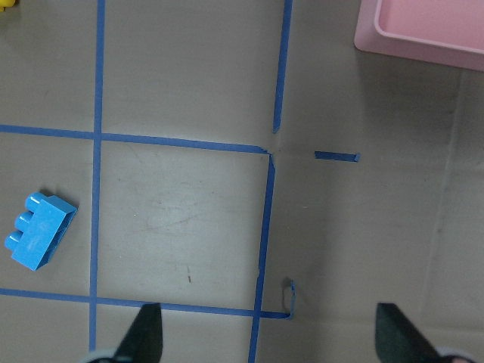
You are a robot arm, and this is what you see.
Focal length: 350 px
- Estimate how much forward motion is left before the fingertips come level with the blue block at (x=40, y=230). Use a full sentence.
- In the pointing direction, the distance still to close between the jaws and the blue block at (x=40, y=230) is 30.6cm.
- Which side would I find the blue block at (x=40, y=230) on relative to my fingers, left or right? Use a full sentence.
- Compared with the jaws, the blue block at (x=40, y=230) is off to the left.
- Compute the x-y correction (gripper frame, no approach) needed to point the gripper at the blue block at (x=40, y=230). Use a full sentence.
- The alignment correction needed for the blue block at (x=40, y=230) in gripper coordinates is 28.6cm left and 3.9cm down.
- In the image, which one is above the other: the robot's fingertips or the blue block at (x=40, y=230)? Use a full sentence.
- In the image, the blue block at (x=40, y=230) is above the robot's fingertips.
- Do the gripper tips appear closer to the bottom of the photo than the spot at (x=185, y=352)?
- No.
